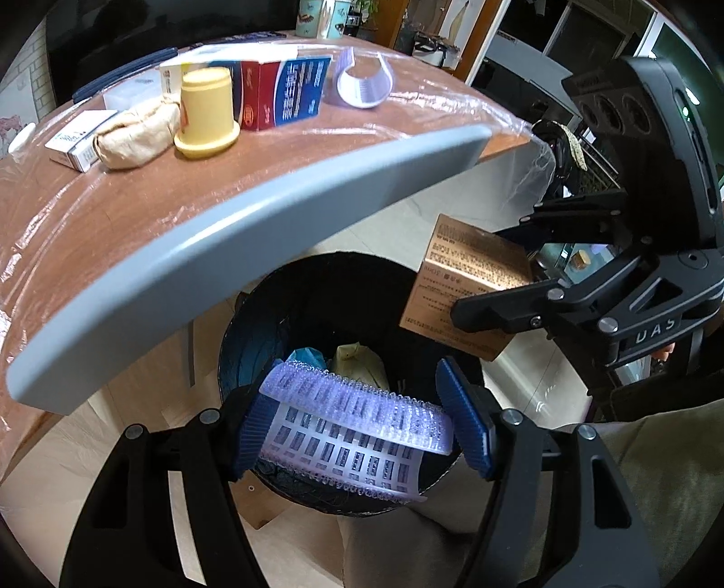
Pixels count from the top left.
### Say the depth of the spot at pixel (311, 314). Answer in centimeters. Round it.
Looks like 32 cm.

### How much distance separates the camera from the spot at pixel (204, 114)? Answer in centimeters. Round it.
The camera is 9 cm from the spot at pixel (204, 114).

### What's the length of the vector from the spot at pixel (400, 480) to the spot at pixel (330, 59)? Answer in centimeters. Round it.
I'd say 20 cm.

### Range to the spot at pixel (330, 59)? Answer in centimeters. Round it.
11 cm or so.

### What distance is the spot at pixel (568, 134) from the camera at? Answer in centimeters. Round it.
It's about 108 cm away.

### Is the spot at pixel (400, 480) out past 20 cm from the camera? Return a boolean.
False

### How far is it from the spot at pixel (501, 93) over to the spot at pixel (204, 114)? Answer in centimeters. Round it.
349 cm or so.

